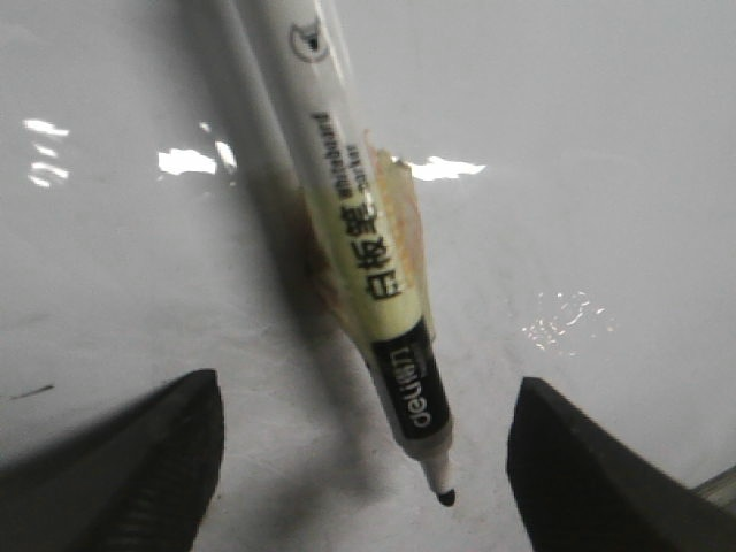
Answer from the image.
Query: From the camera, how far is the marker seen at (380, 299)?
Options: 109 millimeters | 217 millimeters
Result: 109 millimeters
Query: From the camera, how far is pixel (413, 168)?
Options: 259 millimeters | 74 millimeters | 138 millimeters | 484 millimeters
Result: 138 millimeters
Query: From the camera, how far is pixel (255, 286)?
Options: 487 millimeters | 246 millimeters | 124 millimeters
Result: 124 millimeters
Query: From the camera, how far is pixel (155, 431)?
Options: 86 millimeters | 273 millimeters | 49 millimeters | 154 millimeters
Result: 86 millimeters
